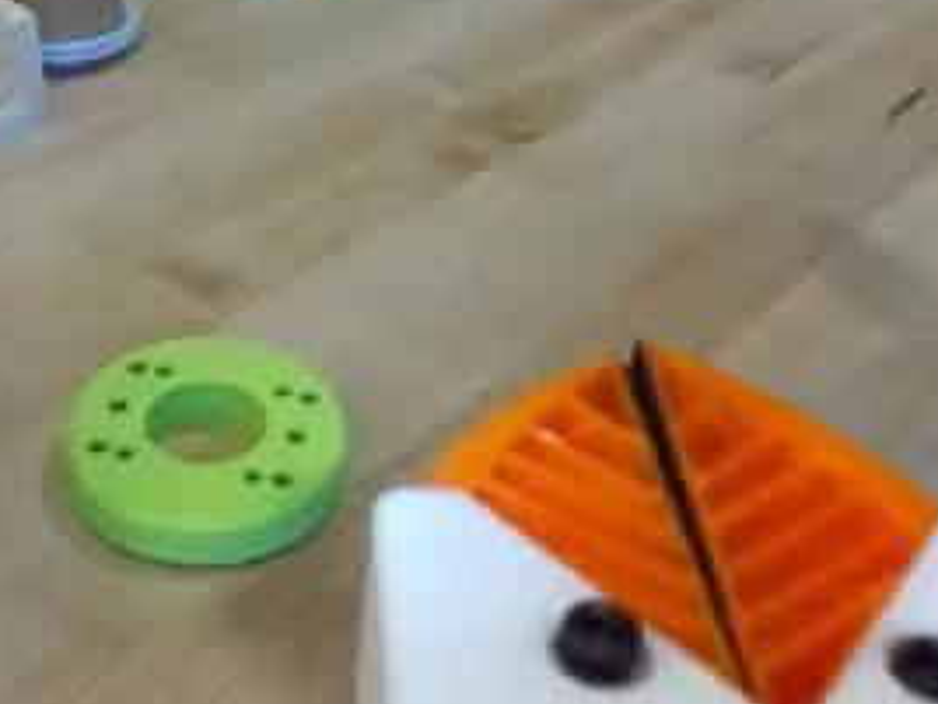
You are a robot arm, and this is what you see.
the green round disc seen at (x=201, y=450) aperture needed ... 8.5cm
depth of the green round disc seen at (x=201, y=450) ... 40.5cm
